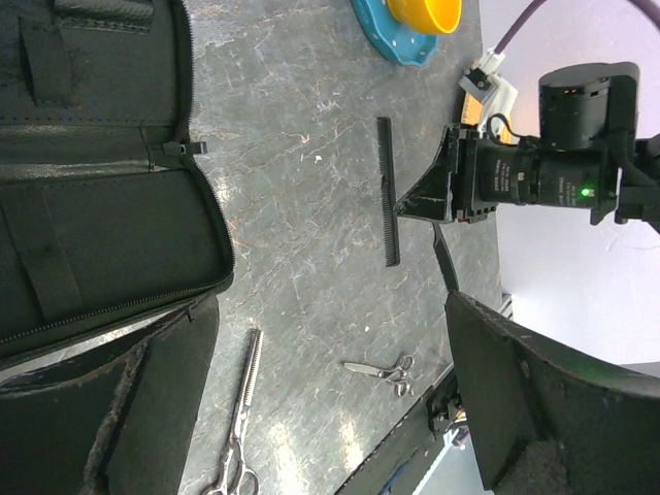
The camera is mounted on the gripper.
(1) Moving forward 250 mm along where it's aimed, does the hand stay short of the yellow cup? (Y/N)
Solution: Y.
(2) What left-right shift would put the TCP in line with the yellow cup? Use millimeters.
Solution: 101 mm right.
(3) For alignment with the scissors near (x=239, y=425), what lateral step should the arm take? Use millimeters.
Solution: 78 mm left.
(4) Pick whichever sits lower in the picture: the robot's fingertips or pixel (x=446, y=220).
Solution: The robot's fingertips.
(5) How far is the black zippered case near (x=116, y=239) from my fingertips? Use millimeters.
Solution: 162 mm.
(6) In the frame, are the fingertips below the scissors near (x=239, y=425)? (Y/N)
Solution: N.
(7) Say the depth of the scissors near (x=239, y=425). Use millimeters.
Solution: 333 mm.
